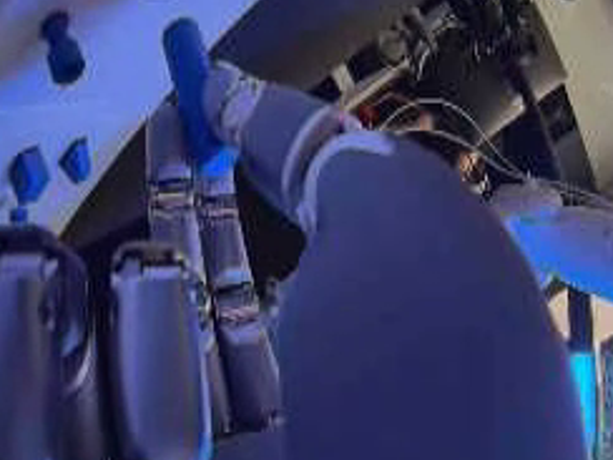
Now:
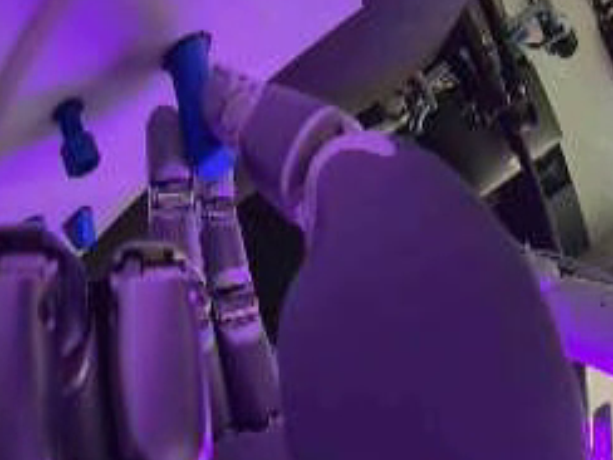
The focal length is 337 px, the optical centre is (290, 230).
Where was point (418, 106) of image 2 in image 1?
[418, 50]
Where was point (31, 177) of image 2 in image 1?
[24, 98]
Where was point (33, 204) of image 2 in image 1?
[29, 131]
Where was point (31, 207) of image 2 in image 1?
[26, 135]
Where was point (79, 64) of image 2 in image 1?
out of view
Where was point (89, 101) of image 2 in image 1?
[74, 13]
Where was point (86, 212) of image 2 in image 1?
[82, 146]
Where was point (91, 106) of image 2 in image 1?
[77, 16]
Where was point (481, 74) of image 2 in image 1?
[481, 12]
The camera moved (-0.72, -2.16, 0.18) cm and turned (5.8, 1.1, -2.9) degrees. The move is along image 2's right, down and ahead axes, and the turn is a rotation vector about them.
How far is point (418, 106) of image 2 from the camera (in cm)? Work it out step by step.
Same point in image 1: (418, 50)
Lens distortion: too large to triangulate
Depth ≈ 126.4 cm
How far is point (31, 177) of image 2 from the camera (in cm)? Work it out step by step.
Same point in image 1: (24, 98)
Lens distortion: too large to triangulate
Depth ≈ 12.3 cm
